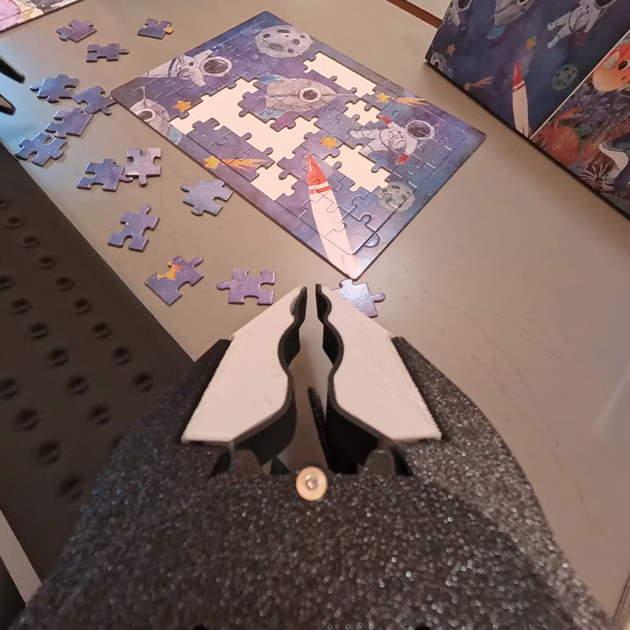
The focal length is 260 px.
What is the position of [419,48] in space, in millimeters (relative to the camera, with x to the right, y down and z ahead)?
(121, -309, 306)

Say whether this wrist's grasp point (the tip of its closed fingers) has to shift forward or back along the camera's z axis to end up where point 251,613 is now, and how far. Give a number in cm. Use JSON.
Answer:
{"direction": "back", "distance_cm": 11.5}

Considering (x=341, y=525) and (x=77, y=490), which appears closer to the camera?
(x=341, y=525)

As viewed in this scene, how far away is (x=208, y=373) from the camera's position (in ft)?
0.265

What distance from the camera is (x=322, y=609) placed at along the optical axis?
0.038 meters

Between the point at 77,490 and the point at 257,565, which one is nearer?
the point at 257,565

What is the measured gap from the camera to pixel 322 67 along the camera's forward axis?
28.6 centimetres

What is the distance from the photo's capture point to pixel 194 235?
8.11 inches

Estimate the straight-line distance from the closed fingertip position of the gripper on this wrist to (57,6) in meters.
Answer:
0.463

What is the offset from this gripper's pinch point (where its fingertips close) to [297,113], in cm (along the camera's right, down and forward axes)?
(-1.6, -18.2, 10.6)

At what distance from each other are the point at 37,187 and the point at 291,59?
0.274 m

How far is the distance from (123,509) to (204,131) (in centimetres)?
28.9

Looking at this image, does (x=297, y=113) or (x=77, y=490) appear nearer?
(x=77, y=490)

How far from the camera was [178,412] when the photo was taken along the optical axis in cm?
6.9

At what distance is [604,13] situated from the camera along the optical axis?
197mm

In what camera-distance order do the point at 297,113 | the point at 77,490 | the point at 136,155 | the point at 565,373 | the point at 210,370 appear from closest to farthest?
the point at 210,370 → the point at 77,490 → the point at 565,373 → the point at 136,155 → the point at 297,113

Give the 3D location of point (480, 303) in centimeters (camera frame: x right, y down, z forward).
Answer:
(12.3, -0.8, 19.7)

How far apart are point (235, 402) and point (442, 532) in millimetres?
53

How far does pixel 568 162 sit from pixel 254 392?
0.344m

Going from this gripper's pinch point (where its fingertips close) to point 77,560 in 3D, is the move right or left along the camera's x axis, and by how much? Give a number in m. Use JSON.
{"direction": "left", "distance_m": 0.040}

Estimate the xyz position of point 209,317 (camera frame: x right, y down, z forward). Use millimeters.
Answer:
(-73, 2, 184)

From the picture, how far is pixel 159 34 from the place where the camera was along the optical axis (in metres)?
0.291

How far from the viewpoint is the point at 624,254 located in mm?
218

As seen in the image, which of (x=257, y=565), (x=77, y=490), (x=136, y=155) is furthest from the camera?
(x=136, y=155)

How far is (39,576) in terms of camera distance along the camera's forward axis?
0.366 ft

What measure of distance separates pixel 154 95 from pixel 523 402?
1.335ft
